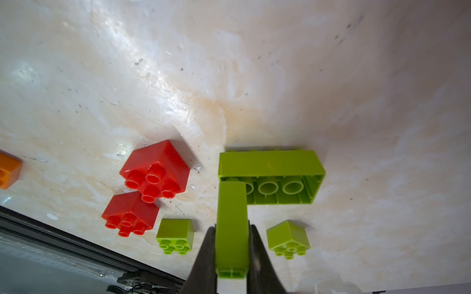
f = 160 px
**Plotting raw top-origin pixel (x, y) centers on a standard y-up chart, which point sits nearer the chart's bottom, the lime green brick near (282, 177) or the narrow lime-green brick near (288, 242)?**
the lime green brick

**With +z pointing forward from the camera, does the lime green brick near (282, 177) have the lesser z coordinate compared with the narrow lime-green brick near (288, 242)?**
yes

